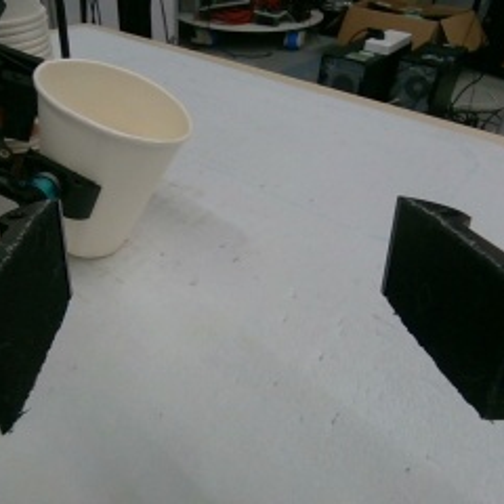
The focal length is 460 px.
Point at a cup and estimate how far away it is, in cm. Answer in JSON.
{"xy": [108, 145], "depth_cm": 21.5}
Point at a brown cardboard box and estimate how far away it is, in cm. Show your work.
Pixel: (437, 24)
Opposite edges: (343, 21), (482, 28)
Size in the image = sqrt((482 - 343)^2 + (28 - 21)^2) = 139 px
Actual size ≈ 63.7 cm
Distance from the camera = focal length * actual size / size in the image = 460 * 63.7 / 139 = 210.8 cm
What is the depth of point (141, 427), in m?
0.191
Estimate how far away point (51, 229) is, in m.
0.103
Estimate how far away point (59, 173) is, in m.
0.222
